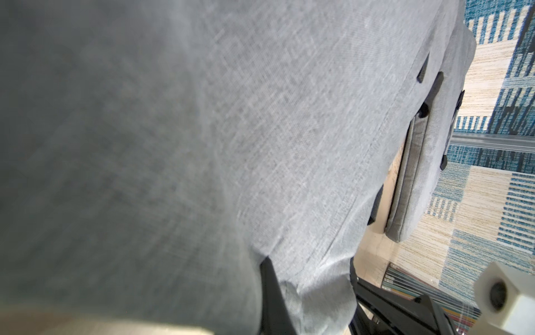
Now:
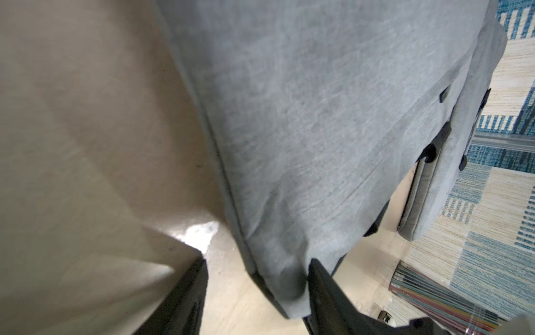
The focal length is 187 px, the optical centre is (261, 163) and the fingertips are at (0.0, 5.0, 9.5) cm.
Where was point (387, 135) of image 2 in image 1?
[372, 140]
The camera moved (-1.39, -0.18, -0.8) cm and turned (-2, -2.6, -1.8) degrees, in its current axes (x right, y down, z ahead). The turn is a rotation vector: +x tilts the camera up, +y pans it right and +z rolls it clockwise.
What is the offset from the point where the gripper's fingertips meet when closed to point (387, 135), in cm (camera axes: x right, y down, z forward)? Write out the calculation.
Match in image 1: (372, 140)
Lens distortion: small
Corrected for the turn = (372, 140) rotated by (2, 2.6, 1.8) degrees = (385, 136)
Parallax in x = 385 - 387 = -2 px, too small to triangulate
Depth by eye ≈ 13.0 cm
Right of the camera = (x - centre x) × depth / focal length = (387 - 261) × 13.0 / 187 = 8.8 cm
Down from the camera = (y - centre y) × depth / focal length = (135 - 163) × 13.0 / 187 = -1.9 cm
Offset = (right, down, depth) - fingertips = (8.8, -1.9, 13.0) - (0.0, 5.0, 9.5) = (8.8, -6.9, 3.5) cm
Between the fingers? no
